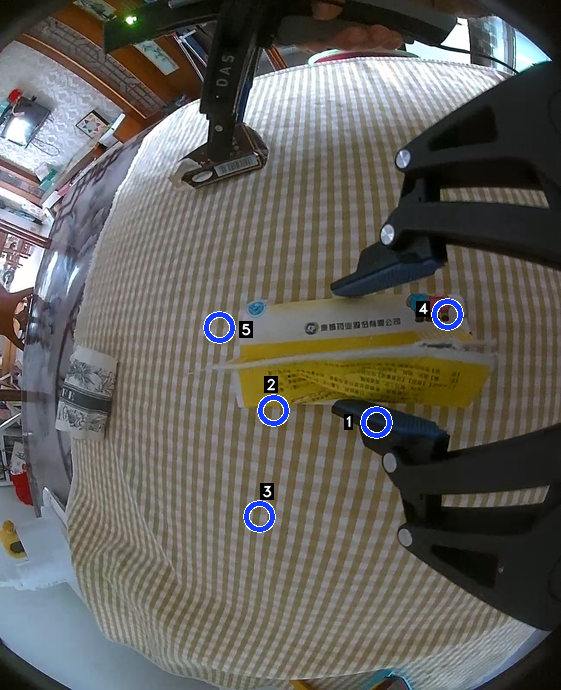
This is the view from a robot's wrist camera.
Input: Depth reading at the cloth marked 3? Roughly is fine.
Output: Roughly 14cm from the viewpoint.
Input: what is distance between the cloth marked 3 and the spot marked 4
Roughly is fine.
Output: About 16cm, straight-line.
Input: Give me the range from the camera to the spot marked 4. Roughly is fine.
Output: The camera is 10cm from the spot marked 4.
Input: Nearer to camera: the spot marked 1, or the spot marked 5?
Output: I'd say the spot marked 1.
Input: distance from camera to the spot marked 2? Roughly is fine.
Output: The spot marked 2 sits about 15cm away.
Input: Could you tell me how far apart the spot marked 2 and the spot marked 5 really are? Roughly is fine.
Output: About 7cm apart.
